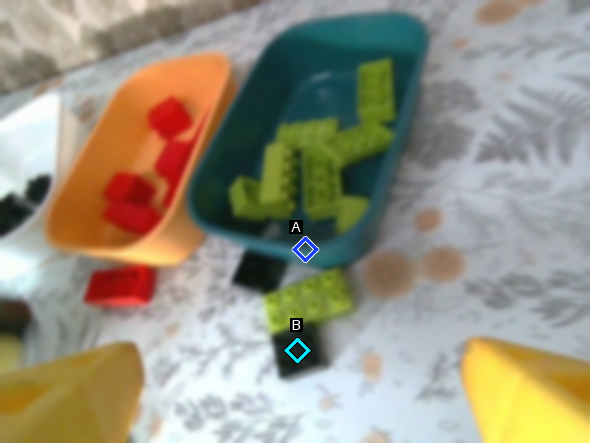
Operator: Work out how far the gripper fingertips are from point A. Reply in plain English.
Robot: The distance separating point A from the fingertips is 14.2 cm.
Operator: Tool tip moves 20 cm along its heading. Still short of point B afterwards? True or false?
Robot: false
